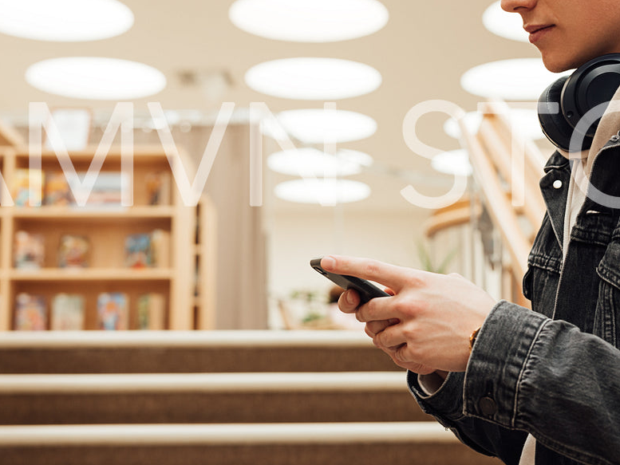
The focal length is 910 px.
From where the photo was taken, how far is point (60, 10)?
8.07 metres

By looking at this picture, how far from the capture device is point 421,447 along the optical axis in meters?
2.83

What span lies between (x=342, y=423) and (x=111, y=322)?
418 centimetres

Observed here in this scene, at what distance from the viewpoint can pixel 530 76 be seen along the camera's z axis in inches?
365

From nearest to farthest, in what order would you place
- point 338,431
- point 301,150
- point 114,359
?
point 338,431 → point 114,359 → point 301,150

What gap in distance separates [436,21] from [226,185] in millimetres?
2409

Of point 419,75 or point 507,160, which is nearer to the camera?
point 507,160

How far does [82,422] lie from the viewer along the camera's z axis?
3.17 m

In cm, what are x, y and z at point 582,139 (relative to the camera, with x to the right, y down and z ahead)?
(26, -9, 85)

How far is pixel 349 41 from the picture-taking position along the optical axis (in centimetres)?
802

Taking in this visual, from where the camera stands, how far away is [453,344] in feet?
2.34

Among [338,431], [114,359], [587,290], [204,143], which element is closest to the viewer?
[587,290]

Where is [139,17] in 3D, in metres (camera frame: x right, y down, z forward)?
(-1.42, -1.79, 7.69)

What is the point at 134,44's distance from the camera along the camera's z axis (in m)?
8.28

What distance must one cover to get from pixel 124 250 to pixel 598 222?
6.48 metres

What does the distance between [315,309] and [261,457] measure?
1103 centimetres

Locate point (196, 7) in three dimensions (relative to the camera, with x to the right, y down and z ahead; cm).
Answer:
(-92, -183, 747)

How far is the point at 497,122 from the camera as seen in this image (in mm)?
3380

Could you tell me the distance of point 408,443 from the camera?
283 centimetres

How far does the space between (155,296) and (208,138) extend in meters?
1.96

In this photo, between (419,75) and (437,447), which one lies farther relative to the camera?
(419,75)

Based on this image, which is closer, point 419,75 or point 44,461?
point 44,461

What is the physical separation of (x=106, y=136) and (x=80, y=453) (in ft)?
16.8
